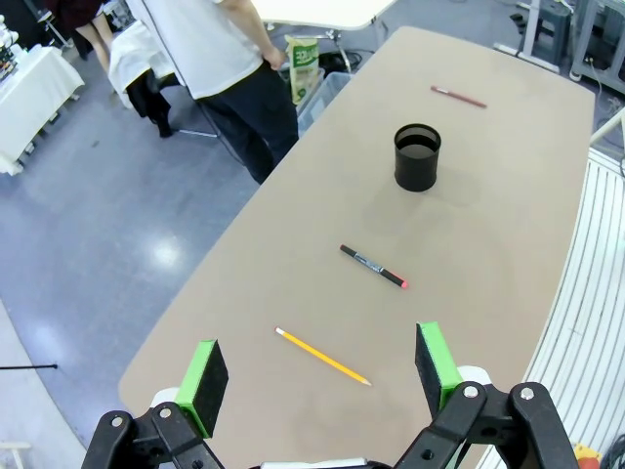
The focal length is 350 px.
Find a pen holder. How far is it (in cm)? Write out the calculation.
Position in the image: (417, 141)
Edge pixels: (417, 124), (417, 191)
Span in pixels = 191 - 124 = 67 px
Real span ≈ 12.4 cm
Depth = focal length * real span / span in pixels = 350 * 12.4 / 67 = 64.8 cm
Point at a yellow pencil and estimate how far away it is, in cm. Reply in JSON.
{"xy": [285, 334], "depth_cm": 56.9}
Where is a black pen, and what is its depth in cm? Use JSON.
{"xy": [389, 276], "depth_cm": 58.0}
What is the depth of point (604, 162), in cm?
73.2
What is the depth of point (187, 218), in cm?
195.0
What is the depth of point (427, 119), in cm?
72.5
